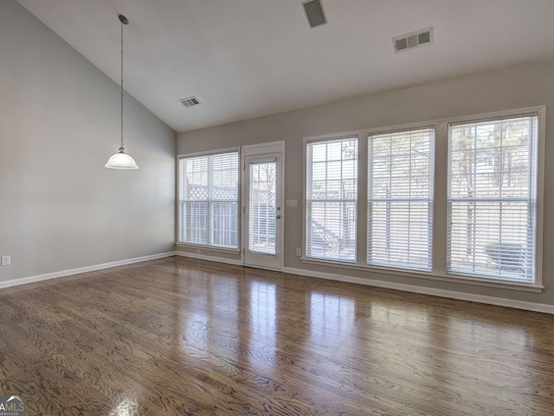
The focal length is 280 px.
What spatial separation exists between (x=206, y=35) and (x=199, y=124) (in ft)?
7.52

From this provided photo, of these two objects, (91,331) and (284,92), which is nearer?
(91,331)

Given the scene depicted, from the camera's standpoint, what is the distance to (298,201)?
4.77m

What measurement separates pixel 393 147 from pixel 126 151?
4675mm

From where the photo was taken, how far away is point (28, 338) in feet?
7.98

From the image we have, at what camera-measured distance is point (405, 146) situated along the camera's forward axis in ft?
12.7

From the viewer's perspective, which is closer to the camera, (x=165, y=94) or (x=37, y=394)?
(x=37, y=394)

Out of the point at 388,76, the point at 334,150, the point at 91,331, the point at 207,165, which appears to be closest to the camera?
the point at 91,331

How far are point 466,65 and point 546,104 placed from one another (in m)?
0.94

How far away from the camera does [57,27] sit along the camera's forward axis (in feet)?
13.9

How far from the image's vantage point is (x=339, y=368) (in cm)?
202

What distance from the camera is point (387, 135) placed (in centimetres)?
401

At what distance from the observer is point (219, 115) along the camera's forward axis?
5.42 meters

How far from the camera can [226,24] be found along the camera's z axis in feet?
11.5

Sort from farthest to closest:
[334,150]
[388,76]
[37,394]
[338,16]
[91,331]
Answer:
1. [334,150]
2. [388,76]
3. [338,16]
4. [91,331]
5. [37,394]

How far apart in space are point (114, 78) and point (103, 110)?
0.62m

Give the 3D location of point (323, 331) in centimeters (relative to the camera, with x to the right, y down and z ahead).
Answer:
(43, 114, 263)

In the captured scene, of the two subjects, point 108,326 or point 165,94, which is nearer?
point 108,326

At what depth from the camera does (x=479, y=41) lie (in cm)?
307

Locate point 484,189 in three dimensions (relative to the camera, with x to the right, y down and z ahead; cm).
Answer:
(251, -22, 342)

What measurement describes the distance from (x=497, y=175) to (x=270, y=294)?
3.11 m

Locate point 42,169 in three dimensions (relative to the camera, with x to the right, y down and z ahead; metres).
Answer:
(-3.50, -0.58, 4.24)

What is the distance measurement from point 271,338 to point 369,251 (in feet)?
7.30
